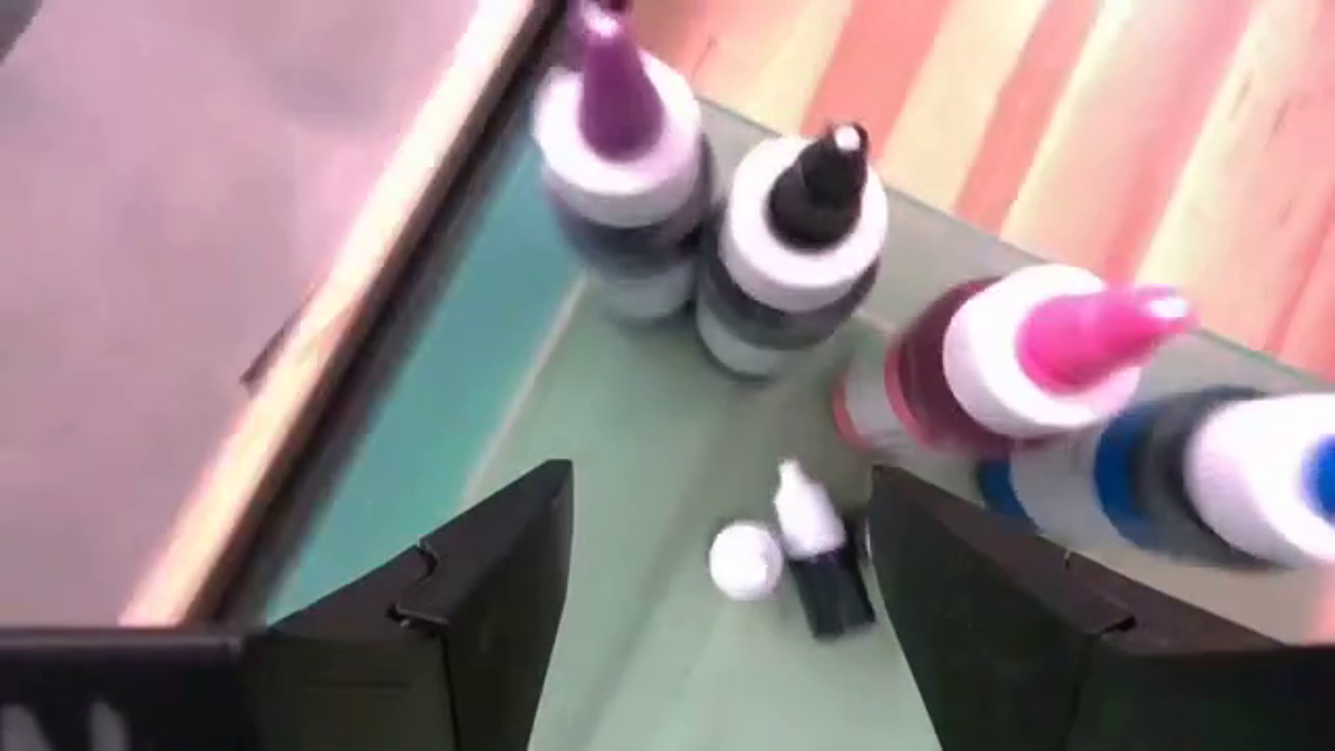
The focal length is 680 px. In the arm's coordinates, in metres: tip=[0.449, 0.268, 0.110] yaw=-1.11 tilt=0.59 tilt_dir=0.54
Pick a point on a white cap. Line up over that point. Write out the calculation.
White cap: at (743, 551)
Where the gripper would land: (725, 519)
Error right in the image ≈ 0.003 m
Error up in the image ≈ -0.009 m
Image right, in the arm's axes = (cos(yaw), sin(yaw)) = (cos(-1.11), sin(-1.11)) = (0.445, -0.896)
Image up, in the arm's axes = (-sin(yaw), cos(yaw)) = (0.896, 0.445)
Move = error right × image right + error up × image up = 0.003 × (0.445, -0.896) + (-0.009) × (0.896, 0.445) = (-0.007, -0.007) m
Goal = tip + move = (0.449, 0.268) + (-0.007, -0.007) = (0.442, 0.261) m
Distance to move = √((-0.007)² + (-0.007)²) = 0.010 m
Lined up before moving (within 0.02 m)? 0.010 < 0.02, so yes
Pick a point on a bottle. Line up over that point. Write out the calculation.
Bottle: at (789, 270)
Where the gripper would land: (725, 519)
Error right in the image ≈ 0.010 m
Error up in the image ≈ 0.038 m
Image right, in the arm's axes = (cos(yaw), sin(yaw)) = (cos(-1.11), sin(-1.11)) = (0.445, -0.896)
Image up, in the arm's axes = (-sin(yaw), cos(yaw)) = (0.896, 0.445)
Move = error right × image right + error up × image up = 0.010 × (0.445, -0.896) + 0.038 × (0.896, 0.445) = (0.038, 0.008) m
Goal = tip + move = (0.449, 0.268) + (0.038, 0.008) = (0.487, 0.276) m
Distance to move = √(0.038² + 0.008²) = 0.039 m
Lined up before moving (within 0.02 m)? 0.039 ≥ 0.02, so no
